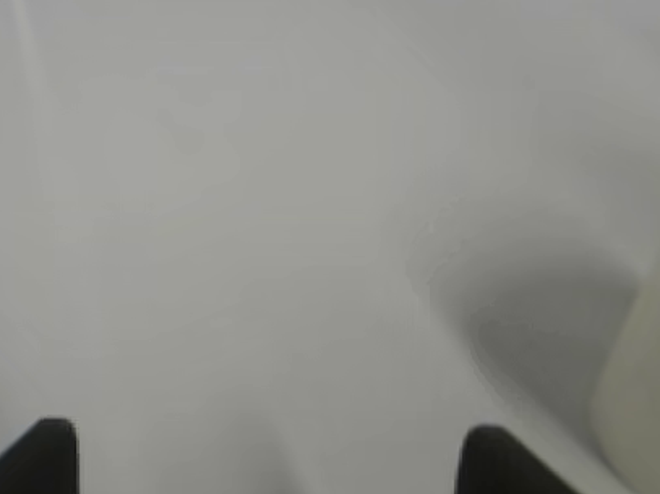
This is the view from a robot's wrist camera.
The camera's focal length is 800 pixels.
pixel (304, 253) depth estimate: 254 mm
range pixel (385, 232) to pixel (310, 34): 140 mm
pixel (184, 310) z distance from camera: 226 mm
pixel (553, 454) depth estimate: 212 mm
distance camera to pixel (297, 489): 189 mm
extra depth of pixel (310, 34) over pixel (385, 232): 100 mm
